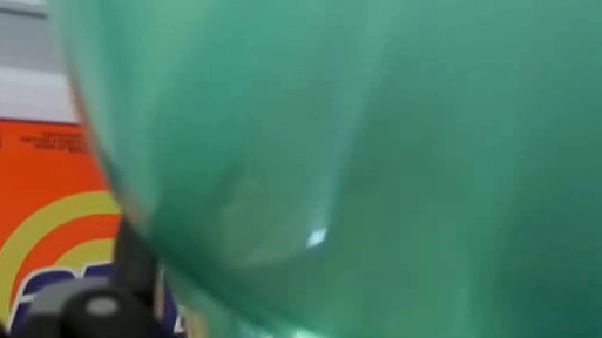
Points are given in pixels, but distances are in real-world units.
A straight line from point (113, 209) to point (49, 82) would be 8.4 centimetres long.
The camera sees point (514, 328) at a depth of 14.1 centimetres.
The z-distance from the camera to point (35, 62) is 41.8 centimetres.
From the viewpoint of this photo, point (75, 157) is 48.4 centimetres away.
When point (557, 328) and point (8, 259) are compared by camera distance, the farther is point (8, 259).
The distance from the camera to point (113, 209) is 48.0 centimetres.
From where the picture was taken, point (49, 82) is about 43.8 centimetres away.
